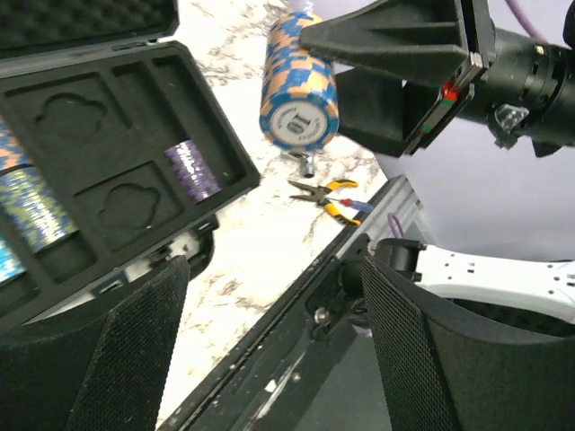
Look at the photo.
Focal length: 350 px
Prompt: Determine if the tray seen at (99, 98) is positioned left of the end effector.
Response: Yes.

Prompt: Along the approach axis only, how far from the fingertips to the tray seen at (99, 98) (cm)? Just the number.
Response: 26.0

